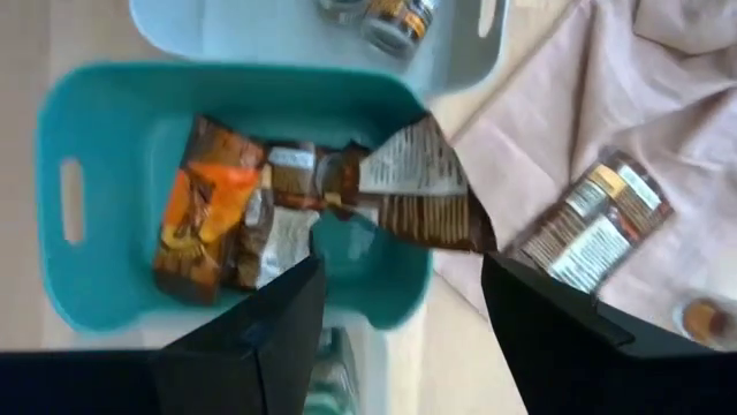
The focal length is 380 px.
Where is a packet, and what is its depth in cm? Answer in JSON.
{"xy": [590, 231], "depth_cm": 28.9}
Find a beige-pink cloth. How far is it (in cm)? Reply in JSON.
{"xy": [625, 82], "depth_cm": 27.5}
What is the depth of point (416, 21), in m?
0.240
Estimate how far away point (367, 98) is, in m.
0.227
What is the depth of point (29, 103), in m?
0.266
